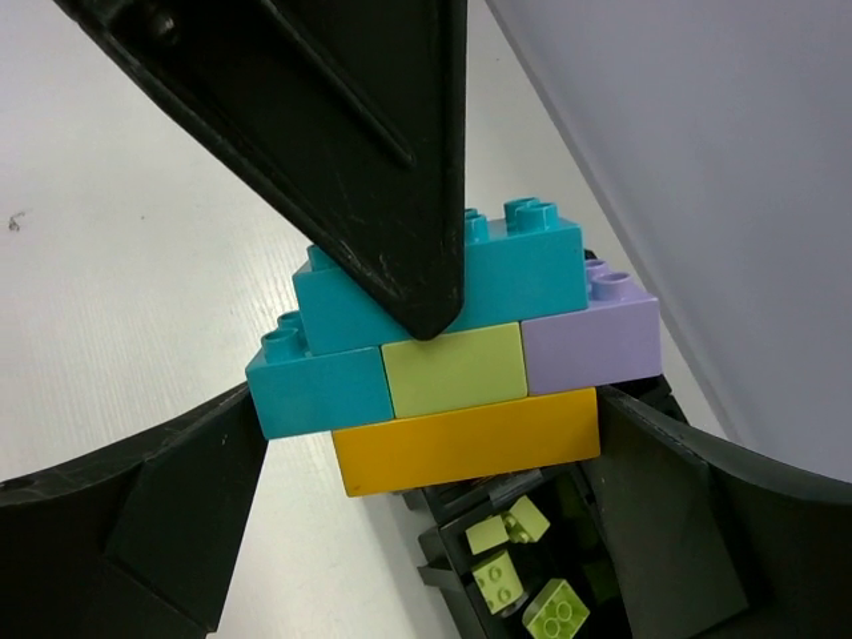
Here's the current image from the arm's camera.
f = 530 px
### Ranking the objects by how close they appear to the image's bottom edge, closest first, does the purple brick at pixel (602,345) rank above the lime green curved brick at pixel (557,613)?
no

### If the rule is 'grab the lime green curved brick at pixel (557,613) unless it is farther from the camera than the purple brick at pixel (602,345)', should the lime green curved brick at pixel (557,613) be grabbed?
no

### If both were identical tools, which would look smaller to this wrist camera, the purple brick at pixel (602,345) or the lime green curved brick at pixel (557,613)?
the lime green curved brick

### Measuring distance in pixels from the image's bottom edge, which of the lime green curved brick at pixel (557,613) or the purple brick at pixel (602,345) is closer?
the lime green curved brick

